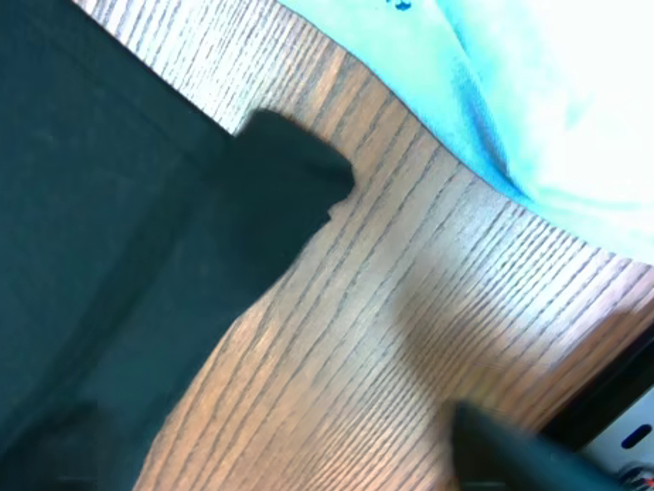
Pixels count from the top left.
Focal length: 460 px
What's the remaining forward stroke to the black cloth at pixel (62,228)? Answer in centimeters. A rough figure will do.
14

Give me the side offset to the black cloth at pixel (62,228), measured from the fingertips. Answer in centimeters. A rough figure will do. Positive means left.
11

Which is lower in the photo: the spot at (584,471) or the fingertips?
the spot at (584,471)

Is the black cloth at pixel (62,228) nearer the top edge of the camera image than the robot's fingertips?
yes

